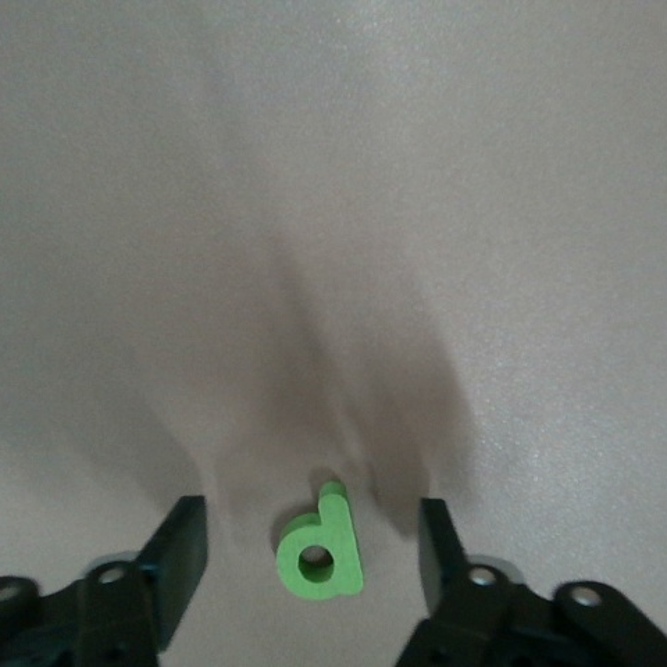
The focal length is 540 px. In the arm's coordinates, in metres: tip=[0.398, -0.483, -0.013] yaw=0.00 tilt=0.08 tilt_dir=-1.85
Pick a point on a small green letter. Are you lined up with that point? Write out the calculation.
Small green letter: pixel (327, 528)
Going straight down, the gripper lands at: (311, 543)
Error right in the picture ≈ 0.006 m
Error up in the picture ≈ 0.012 m
Picture right, in the arm's axes = (cos(yaw), sin(yaw)) = (cos(0.00), sin(0.00)) = (1.000, 0.000)
Picture up, in the arm's axes = (-sin(yaw), cos(yaw)) = (0.000, 1.000)
Move = error right * picture right + error up * picture up = 0.006 * (1.000, 0.000) + 0.012 * (0.000, 1.000) = (0.006, 0.012) m
New position = tip + move = (0.398, -0.483) + (0.006, 0.012) = (0.404, -0.471) m
Length of the move = sqrt(0.006^2 + 0.012^2) = 0.013 m
Lined up (within 0.02 m)? 0.013 < 0.02, so yes
